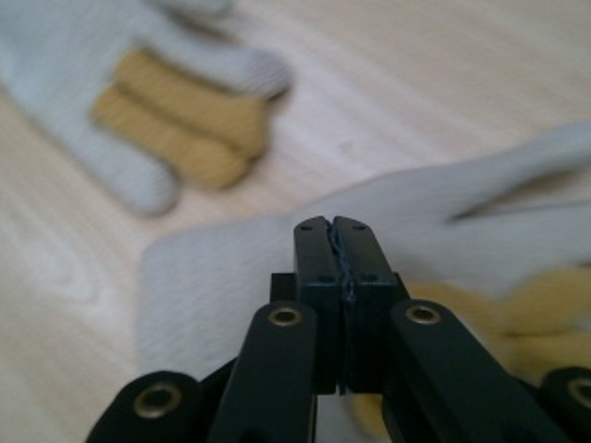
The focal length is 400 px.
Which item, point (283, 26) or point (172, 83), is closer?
point (172, 83)

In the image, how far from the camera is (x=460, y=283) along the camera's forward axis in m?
0.114

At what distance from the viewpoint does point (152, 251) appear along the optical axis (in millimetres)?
149

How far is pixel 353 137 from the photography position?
15.6cm

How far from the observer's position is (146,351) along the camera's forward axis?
0.137 meters

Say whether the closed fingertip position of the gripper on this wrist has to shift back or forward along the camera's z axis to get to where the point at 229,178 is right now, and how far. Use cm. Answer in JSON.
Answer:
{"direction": "forward", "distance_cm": 3.8}

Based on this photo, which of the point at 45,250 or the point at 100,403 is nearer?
the point at 100,403

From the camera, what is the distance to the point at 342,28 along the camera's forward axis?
0.173 meters

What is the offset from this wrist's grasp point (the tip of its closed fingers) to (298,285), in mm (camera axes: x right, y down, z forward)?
(-8, 6, -36)

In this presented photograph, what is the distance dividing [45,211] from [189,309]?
82 millimetres

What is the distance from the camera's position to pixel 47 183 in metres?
0.164

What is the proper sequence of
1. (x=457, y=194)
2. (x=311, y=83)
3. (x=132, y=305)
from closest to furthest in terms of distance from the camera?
1. (x=457, y=194)
2. (x=132, y=305)
3. (x=311, y=83)

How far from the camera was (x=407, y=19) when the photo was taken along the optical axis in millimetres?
171

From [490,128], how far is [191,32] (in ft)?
0.406

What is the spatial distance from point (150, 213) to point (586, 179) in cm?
15.6

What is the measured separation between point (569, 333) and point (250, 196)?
0.108 metres

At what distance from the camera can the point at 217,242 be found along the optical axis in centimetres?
13.7

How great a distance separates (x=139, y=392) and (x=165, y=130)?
116mm

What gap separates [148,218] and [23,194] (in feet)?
0.188

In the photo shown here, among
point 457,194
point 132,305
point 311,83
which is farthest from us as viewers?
point 311,83

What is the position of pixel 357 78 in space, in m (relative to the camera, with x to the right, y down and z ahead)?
(0.025, -0.059, 0.164)

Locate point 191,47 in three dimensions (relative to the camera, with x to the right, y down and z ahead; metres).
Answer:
(-0.041, -0.069, 0.157)

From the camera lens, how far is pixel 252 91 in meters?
0.156

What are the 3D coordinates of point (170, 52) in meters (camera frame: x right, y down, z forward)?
(-0.049, -0.066, 0.156)

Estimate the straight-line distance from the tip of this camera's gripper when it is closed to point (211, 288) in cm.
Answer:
4.1

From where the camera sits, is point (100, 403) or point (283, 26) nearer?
point (100, 403)

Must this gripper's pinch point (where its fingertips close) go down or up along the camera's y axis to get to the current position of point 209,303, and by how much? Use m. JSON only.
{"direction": "down", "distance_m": 0.019}
